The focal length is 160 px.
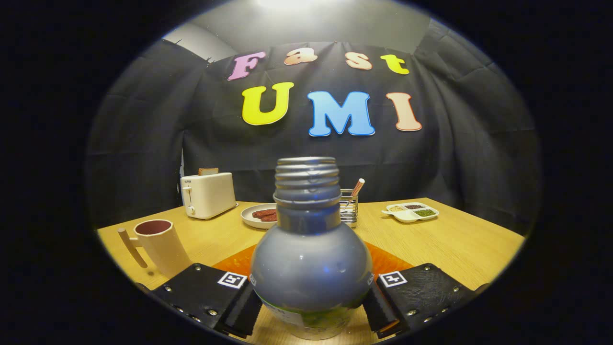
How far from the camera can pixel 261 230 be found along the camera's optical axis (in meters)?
0.36

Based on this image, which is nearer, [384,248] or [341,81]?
[384,248]

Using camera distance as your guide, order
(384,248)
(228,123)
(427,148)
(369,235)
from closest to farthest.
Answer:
(384,248) → (369,235) → (427,148) → (228,123)

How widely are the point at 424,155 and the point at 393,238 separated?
24.71 inches

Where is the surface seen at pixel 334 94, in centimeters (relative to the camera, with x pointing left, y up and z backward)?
(-12.8, 51.2, -70.9)

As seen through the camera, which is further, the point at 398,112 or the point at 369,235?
the point at 398,112

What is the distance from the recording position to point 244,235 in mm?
333

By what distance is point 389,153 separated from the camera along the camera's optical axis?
68.9cm

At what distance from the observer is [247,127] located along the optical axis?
0.77 m

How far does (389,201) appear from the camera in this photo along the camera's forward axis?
0.70 meters

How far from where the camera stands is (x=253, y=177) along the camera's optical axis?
77.2cm

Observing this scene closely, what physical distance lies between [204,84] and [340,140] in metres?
1.22

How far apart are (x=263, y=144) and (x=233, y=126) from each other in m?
0.25

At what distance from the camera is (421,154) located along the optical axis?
664 millimetres

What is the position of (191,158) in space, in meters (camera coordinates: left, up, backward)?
(0.812, 0.160, -0.835)

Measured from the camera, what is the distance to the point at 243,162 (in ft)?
2.55

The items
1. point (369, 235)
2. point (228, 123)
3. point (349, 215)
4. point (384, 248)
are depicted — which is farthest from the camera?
point (228, 123)

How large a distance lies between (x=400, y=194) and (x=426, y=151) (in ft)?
1.02

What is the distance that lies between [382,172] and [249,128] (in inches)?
28.98

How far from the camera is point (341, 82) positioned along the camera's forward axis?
2.302ft

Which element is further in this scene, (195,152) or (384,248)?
(195,152)

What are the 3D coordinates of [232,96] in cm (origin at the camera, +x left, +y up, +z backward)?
(50.5, 60.5, -78.2)

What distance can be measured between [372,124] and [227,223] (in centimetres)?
77.7
